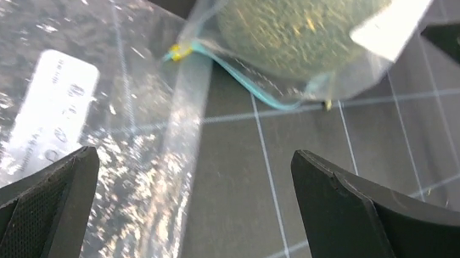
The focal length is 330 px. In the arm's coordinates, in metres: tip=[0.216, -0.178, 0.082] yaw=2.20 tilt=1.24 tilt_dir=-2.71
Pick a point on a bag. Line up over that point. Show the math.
Bag: at (312, 2)
Spot straight below the gripper: (139, 178)
Gap right in the image ≈ 0.058 m
Gap up in the image ≈ 0.088 m
Image right, in the arm's axes = (cos(yaw), sin(yaw)) = (cos(2.20), sin(2.20)) = (-0.589, 0.808)
Image up, in the arm's axes = (-sin(yaw), cos(yaw)) = (-0.808, -0.589)
Move = gap right × image right + gap up × image up = 0.058 × (-0.589, 0.808) + 0.088 × (-0.808, -0.589) = (-0.105, -0.005) m
Target = tip + move = (0.216, -0.178) + (-0.105, -0.005) = (0.111, -0.183) m
Distance to move = √((-0.105)² + (-0.005)²) = 0.105 m
Lined up before moving (within 0.02 m)? 0.105 ≥ 0.02, so no
